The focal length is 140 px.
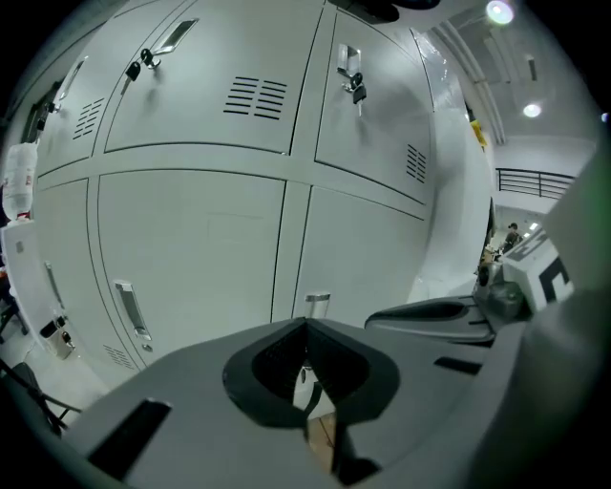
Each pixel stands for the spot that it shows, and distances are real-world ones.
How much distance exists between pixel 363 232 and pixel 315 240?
0.265 ft

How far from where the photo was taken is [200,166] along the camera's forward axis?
126 mm

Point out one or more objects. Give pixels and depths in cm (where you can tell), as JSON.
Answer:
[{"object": "small latch", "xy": [317, 305], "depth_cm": 21.9}, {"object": "long handle", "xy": [130, 310]}]

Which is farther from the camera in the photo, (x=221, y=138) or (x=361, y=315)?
(x=361, y=315)

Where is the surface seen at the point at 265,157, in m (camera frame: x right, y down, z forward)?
(-0.045, -0.100, 0.147)

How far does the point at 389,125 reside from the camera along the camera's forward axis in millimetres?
180

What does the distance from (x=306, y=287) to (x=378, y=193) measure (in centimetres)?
18.2

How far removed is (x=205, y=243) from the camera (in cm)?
14.7

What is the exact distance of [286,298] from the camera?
19.8 centimetres

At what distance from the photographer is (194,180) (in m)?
0.128

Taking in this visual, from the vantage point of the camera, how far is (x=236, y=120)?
0.125 meters

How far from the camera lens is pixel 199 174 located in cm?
12.8

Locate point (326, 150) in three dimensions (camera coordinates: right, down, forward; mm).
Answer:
(28, -122, 165)

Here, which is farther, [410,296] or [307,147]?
[410,296]

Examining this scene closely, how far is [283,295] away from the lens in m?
0.194

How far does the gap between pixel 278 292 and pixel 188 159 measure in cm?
19.9

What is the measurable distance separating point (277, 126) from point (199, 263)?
187 millimetres

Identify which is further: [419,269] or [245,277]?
[419,269]
